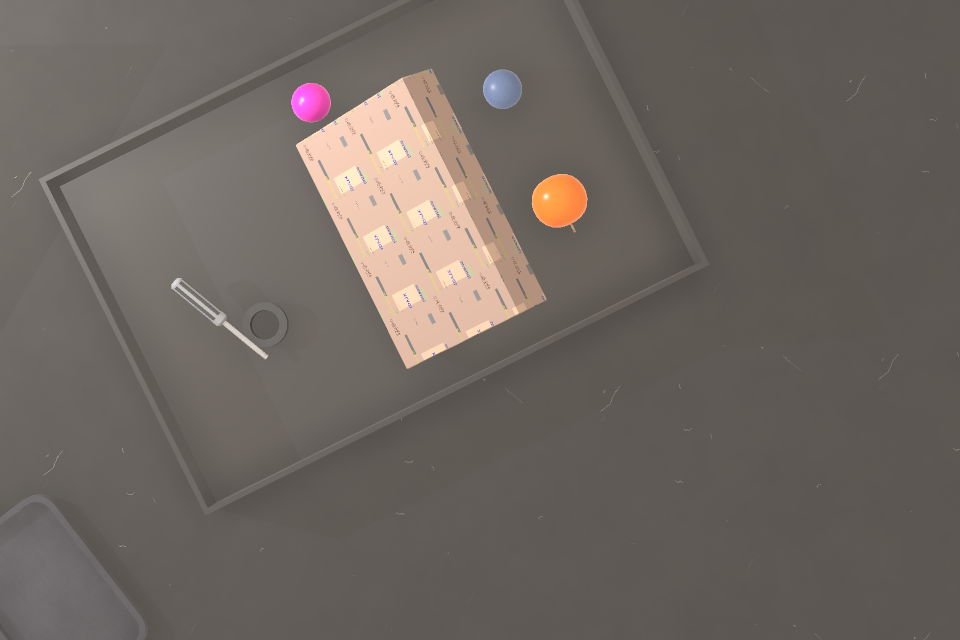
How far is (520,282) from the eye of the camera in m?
2.09

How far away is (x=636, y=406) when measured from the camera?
222.4 centimetres

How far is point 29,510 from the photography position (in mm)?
2219

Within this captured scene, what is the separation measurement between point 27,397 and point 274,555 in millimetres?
323

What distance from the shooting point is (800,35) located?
222.6cm

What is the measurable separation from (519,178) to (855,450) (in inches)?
18.77

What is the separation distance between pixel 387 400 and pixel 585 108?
0.39 metres

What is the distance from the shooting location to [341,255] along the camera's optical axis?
7.286ft

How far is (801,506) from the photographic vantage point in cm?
222.4

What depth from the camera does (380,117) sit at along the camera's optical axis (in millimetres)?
2102

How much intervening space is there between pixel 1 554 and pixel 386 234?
0.56m

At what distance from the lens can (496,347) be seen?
2.22 meters

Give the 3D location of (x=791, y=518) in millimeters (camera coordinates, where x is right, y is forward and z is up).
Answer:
(344, 2224, -219)

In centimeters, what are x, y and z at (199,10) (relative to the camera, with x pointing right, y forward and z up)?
(-30.9, 222.4, 34.1)
